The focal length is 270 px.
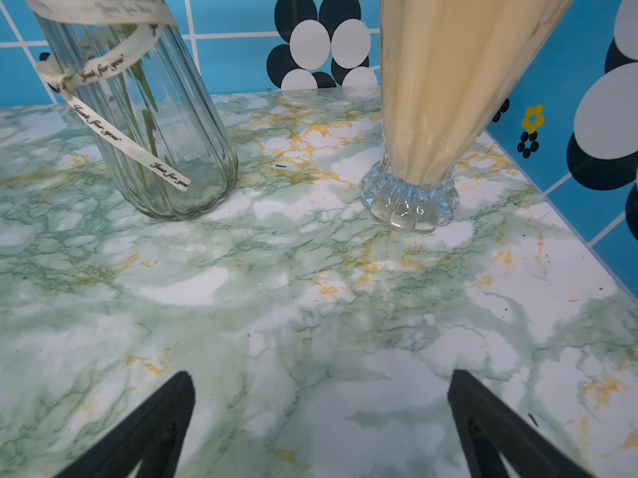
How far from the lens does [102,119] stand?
16.2 cm

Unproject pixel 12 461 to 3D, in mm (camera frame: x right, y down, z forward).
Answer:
(-160, 107, 138)

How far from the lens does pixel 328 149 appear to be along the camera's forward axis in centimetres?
30.8

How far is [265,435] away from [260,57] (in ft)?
1.35

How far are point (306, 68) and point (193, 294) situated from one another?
344mm

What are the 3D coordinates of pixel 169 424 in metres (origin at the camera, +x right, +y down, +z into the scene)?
(-0.046, 0.053, 0.081)

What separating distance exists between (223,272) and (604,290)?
0.29 m

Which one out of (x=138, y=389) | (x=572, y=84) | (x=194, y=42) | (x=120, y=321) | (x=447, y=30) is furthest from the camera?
(x=194, y=42)

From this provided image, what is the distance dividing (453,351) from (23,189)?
1.326 ft

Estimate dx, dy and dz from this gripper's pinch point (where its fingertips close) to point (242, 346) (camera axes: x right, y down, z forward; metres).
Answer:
(-0.049, 0.017, 0.080)

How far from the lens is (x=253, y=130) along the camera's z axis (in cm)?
33.0

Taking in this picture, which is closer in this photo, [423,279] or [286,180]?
[423,279]

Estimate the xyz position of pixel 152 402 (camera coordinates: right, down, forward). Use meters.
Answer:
(-0.046, 0.042, 0.073)

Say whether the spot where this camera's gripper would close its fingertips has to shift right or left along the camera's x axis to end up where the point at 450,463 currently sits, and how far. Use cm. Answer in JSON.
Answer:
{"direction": "right", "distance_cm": 7.0}

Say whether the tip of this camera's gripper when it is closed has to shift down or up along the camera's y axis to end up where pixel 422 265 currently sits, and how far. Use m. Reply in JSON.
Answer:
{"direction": "up", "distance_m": 0.029}

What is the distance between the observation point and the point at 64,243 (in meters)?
0.22

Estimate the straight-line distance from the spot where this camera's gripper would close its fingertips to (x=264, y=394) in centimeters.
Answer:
8.1

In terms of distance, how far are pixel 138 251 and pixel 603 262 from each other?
442mm

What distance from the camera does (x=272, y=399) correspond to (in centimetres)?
15.9

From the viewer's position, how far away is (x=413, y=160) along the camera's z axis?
8.20 inches

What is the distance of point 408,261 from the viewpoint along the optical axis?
0.22 meters

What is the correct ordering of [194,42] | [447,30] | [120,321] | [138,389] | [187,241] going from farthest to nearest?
[194,42]
[187,241]
[120,321]
[138,389]
[447,30]

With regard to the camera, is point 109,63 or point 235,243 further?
point 235,243

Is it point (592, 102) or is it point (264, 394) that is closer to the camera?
point (264, 394)

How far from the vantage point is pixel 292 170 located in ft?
0.94

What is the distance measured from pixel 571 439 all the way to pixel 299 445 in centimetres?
15.1

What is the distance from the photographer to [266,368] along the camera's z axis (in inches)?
6.64
